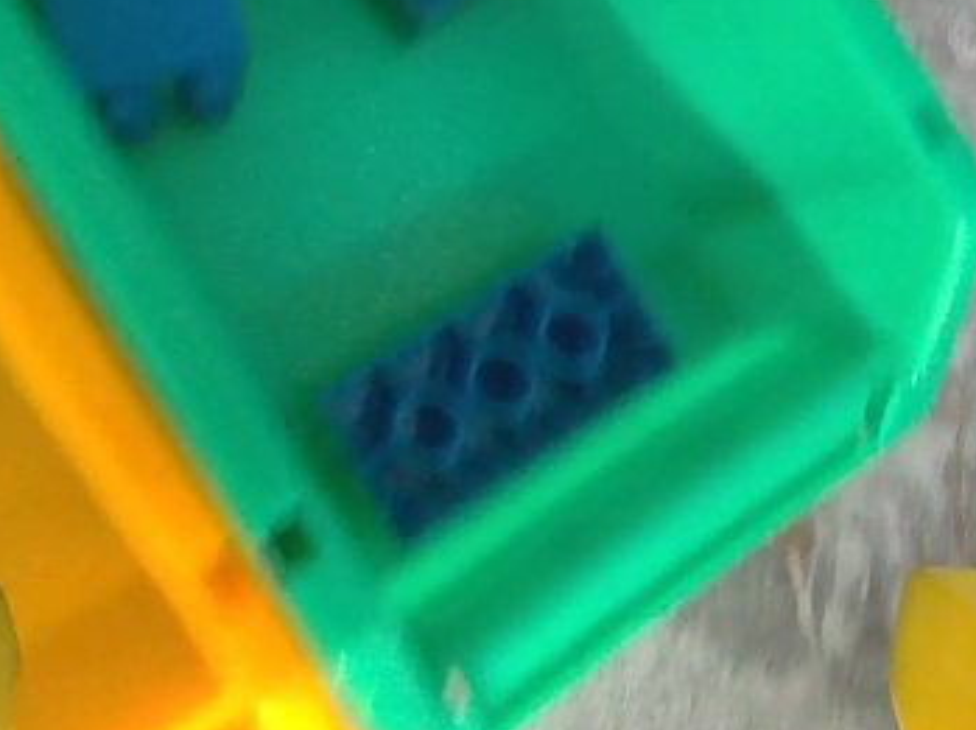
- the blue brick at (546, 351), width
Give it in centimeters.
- Just about 3.0 centimeters.
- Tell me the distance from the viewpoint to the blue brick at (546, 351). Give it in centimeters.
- 20.4 centimeters or so.
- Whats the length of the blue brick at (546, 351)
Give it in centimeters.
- Looks like 6.2 centimeters.
